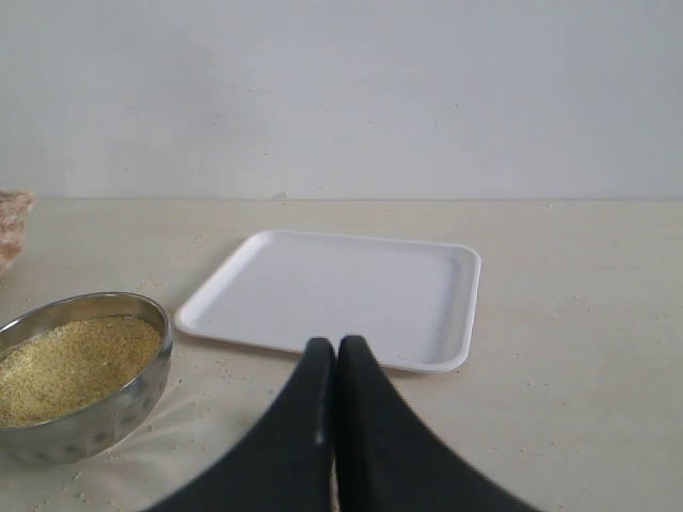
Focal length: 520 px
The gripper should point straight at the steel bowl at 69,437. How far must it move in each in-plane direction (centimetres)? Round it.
left: 16 cm, then down: 15 cm

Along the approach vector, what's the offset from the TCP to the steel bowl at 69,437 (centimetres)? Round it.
roughly 15 cm

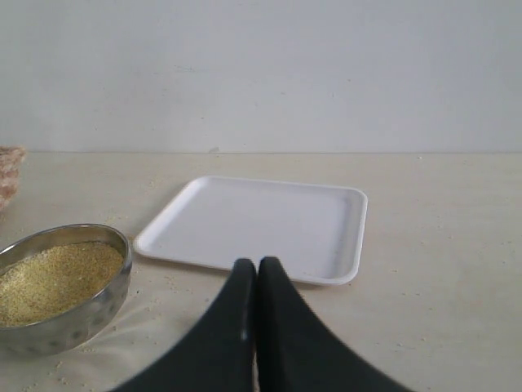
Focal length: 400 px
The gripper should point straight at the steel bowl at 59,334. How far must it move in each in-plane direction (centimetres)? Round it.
left: 15 cm, then down: 15 cm

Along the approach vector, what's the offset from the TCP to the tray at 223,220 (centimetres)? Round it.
roughly 37 cm

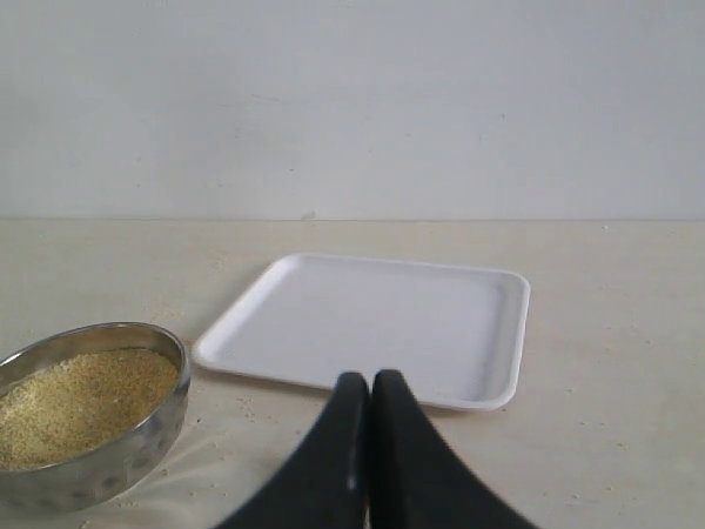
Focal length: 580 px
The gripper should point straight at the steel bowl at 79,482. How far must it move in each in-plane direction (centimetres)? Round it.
left: 16 cm, then down: 15 cm

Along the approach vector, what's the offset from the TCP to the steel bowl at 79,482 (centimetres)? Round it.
roughly 15 cm

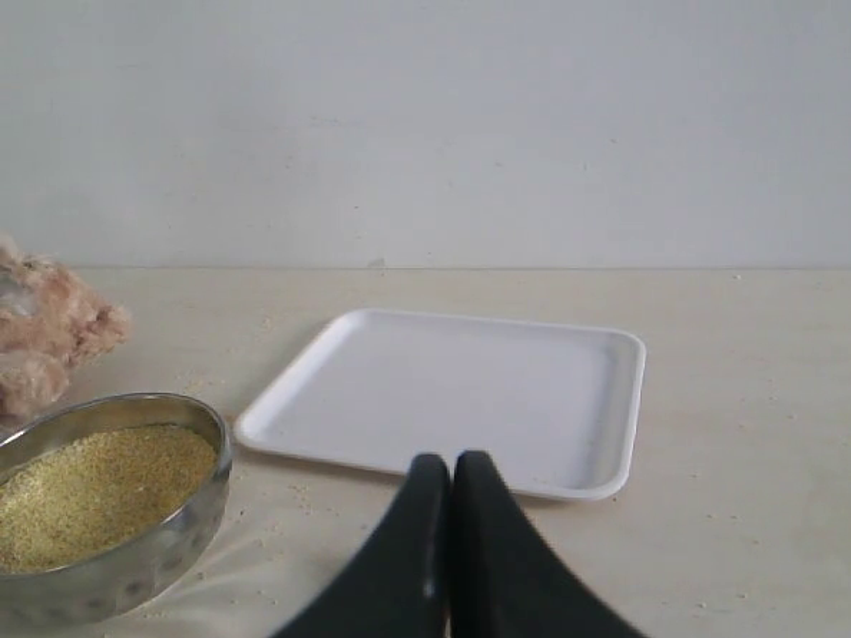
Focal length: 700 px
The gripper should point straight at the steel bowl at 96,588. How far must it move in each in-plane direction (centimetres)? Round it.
left: 16 cm, then down: 15 cm

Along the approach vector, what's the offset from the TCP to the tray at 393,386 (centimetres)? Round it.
roughly 37 cm

